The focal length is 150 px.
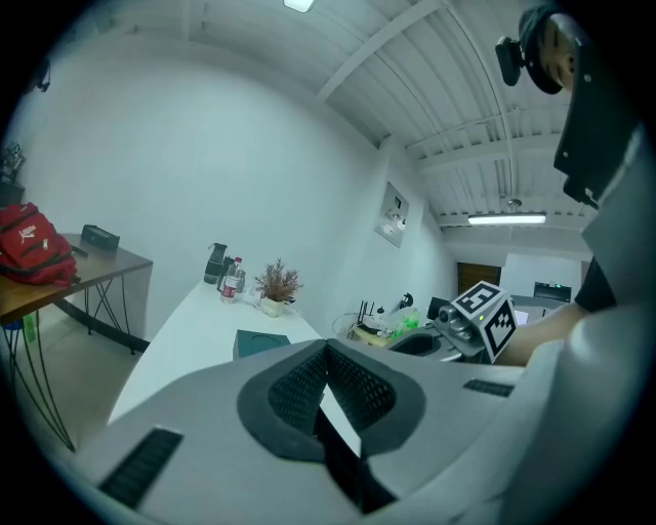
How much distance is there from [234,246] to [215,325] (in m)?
0.860

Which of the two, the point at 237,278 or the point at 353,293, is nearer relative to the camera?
the point at 237,278

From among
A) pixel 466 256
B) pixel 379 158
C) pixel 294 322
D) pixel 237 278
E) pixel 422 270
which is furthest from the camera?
pixel 466 256

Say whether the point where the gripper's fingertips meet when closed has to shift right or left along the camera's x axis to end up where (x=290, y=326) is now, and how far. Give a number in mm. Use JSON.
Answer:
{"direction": "left", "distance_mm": 236}

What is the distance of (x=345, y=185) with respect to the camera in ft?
5.691

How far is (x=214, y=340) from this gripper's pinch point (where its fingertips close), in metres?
0.506

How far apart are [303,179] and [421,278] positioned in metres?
3.082

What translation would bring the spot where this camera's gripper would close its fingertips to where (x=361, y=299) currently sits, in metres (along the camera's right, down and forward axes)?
(0.296, 0.374, 1.554)

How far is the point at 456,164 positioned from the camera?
5.554 ft

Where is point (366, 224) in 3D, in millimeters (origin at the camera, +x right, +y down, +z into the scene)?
(373, -432, 1716)

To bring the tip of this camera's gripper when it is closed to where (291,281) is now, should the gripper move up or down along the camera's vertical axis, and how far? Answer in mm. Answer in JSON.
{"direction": "down", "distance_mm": 63}

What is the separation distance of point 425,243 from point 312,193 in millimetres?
2852

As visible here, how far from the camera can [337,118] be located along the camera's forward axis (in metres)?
1.580

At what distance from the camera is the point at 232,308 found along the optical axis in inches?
26.87

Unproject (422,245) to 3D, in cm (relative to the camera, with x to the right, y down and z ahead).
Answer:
(192.4, -34.7, 305.7)

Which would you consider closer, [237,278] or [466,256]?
[237,278]

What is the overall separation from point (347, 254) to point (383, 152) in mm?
1612

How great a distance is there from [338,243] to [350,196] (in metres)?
0.606

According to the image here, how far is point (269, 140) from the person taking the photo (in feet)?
3.880

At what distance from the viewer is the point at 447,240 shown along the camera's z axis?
3904mm

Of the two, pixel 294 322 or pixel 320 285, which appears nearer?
pixel 294 322

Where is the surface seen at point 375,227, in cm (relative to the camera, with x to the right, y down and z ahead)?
(47.2, -39.1, 168.5)

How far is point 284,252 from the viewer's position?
1.402 metres

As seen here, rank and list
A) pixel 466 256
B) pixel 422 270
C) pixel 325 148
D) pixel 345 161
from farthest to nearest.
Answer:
pixel 466 256 > pixel 422 270 > pixel 345 161 > pixel 325 148

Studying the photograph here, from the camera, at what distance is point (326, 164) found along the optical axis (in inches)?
61.45

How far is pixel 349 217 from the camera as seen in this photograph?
179.9 cm

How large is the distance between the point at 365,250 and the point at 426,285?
8.799 feet
